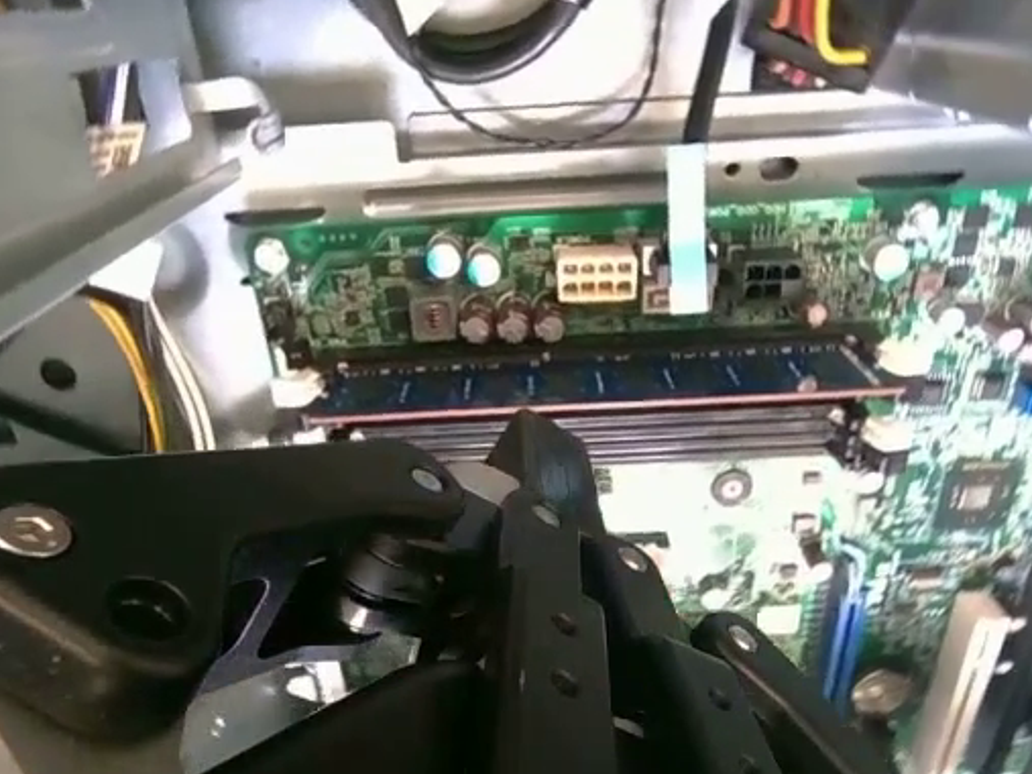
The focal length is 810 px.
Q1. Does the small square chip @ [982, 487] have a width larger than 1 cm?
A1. Yes

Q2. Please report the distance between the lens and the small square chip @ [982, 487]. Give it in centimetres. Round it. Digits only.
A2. 23

